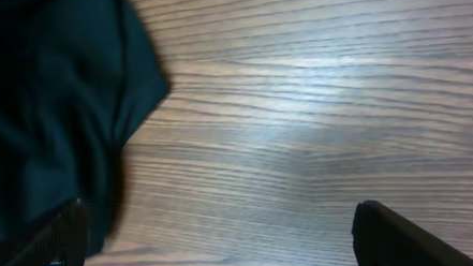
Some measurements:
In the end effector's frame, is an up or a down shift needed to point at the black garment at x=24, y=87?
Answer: down
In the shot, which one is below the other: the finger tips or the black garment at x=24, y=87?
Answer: the finger tips
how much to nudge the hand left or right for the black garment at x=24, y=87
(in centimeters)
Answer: 19.0 left
